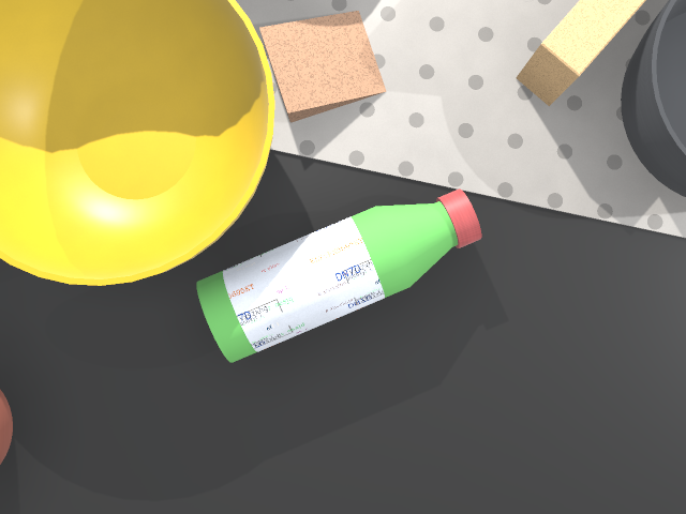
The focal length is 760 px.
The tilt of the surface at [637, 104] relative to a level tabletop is 84°.
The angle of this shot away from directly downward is 4°.
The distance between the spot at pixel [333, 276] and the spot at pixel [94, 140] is 16.5 centimeters.
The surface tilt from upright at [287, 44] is 70°.
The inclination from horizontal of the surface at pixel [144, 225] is 38°.
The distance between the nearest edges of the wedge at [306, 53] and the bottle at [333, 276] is 6.5 centimeters.
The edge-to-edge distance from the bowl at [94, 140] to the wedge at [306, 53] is 1.7 centimeters.
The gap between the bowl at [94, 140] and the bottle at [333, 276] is 1.7 centimeters.
